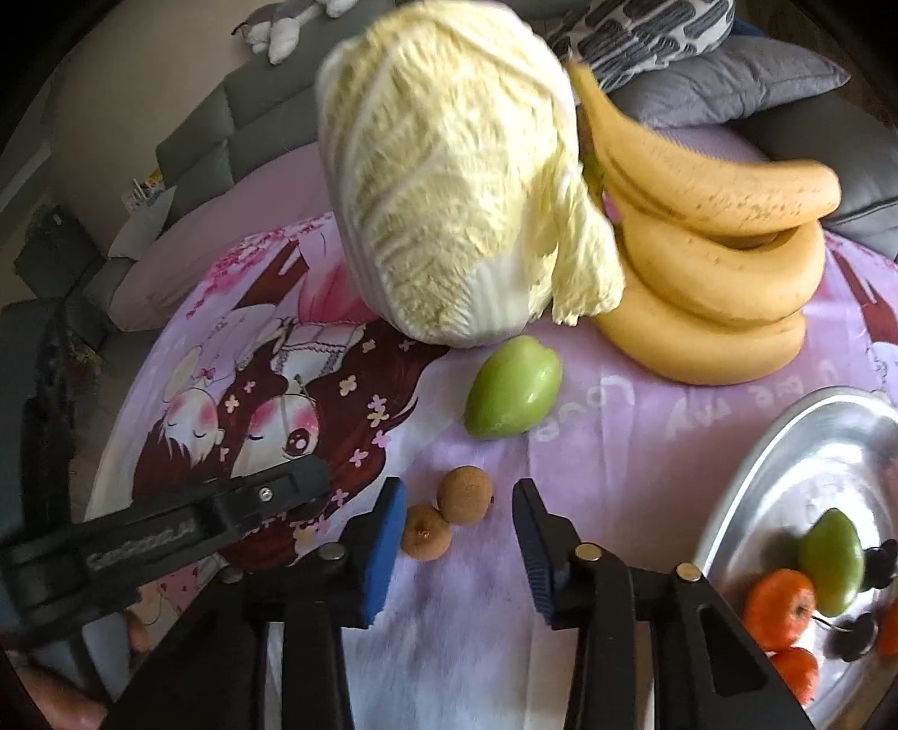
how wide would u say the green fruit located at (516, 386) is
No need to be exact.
The green fruit located at (516, 386) has a width of 4 centimetres.
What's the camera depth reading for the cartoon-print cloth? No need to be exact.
The picture puts the cartoon-print cloth at a depth of 23 centimetres.
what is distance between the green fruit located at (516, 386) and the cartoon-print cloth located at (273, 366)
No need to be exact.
Between the green fruit located at (516, 386) and the cartoon-print cloth located at (273, 366), the distance is 19 centimetres.
